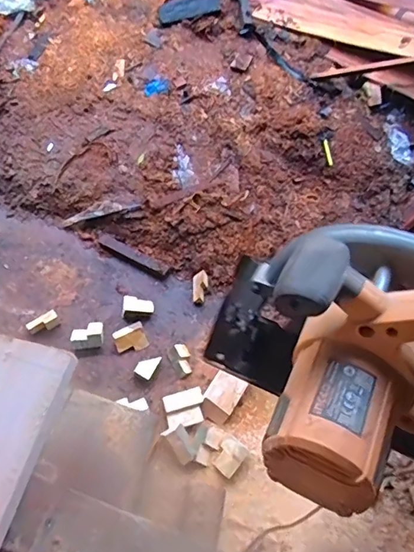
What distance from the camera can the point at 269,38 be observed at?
1861mm

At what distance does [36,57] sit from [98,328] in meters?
1.139

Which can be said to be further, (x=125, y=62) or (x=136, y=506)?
(x=125, y=62)

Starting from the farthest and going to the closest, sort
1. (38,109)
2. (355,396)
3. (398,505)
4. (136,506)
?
(38,109) → (398,505) → (136,506) → (355,396)

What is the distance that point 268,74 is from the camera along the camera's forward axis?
168.8 centimetres

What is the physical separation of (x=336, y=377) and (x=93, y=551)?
252mm

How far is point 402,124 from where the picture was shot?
64.45 inches

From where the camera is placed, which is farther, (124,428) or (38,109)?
(38,109)

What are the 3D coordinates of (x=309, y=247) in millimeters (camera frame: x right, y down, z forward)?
(85, -25, 390)

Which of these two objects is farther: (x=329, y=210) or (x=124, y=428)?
(x=329, y=210)

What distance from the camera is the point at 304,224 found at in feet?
5.008

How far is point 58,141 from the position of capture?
167.6cm

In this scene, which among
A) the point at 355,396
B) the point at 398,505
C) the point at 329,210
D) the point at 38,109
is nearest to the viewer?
the point at 355,396

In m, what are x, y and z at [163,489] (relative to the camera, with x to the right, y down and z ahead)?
(-0.045, 0.218, 0.503)

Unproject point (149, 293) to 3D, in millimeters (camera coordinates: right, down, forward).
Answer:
(-187, 51, 1544)

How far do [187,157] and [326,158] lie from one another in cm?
47.6

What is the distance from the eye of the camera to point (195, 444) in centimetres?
129.0

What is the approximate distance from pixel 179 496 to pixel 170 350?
932 millimetres

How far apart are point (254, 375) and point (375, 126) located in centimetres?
137.7

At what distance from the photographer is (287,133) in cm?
157.7

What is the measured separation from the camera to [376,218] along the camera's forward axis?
1.553m

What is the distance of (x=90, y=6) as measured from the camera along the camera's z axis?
2.014 metres

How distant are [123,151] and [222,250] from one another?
1.658 feet
